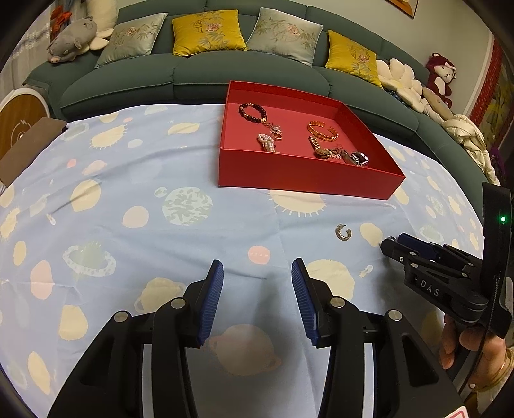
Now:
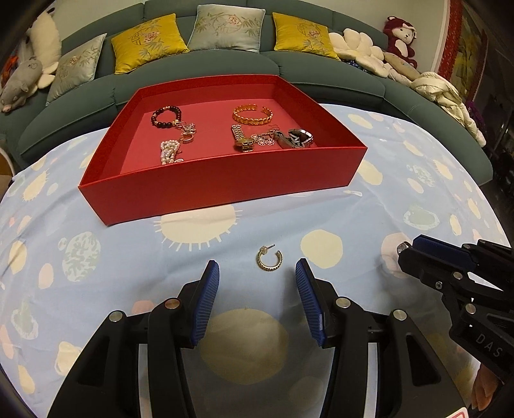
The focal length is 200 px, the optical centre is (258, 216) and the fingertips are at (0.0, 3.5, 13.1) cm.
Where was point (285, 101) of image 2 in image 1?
[346, 125]
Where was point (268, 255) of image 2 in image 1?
[343, 230]
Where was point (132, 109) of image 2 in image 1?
[229, 98]
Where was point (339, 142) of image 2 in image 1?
[386, 169]
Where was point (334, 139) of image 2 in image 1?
[383, 165]
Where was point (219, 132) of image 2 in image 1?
[299, 138]
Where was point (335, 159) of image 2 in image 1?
[382, 180]
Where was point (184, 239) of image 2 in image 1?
[293, 208]
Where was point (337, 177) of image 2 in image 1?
[381, 193]
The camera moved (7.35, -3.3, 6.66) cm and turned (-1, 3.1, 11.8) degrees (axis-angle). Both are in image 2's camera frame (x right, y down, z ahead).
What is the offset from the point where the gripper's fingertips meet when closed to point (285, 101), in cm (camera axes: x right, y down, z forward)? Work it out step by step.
Match in image 1: (346, 125)
Lens distortion: too large to triangulate
Depth by eye: about 27.7 cm
Right of the camera: about 4.4 cm
Down from the camera: about -18.2 cm
Offset = (right, down, depth) - fingertips = (4.4, -18.2, 27.7) - (0.0, 3.5, 13.1) = (4.4, -21.7, 14.6) cm
Between the fingers? no
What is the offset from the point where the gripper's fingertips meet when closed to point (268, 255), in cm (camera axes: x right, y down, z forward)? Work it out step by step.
Match in image 1: (343, 230)
Lens distortion: too large to triangulate
Depth by eye: about 13.8 cm
Right of the camera = (x - centre x) * depth / focal length = (268 - 258) * 13.8 / 200 = 0.7 cm
Down from the camera = (y - centre y) * depth / focal length = (255 - 216) * 13.8 / 200 = 2.7 cm
Offset = (right, down, depth) - fingertips = (0.7, 2.7, 13.8) - (0.0, 3.5, 13.1) = (0.7, -0.8, 0.7) cm
Between the fingers? maybe
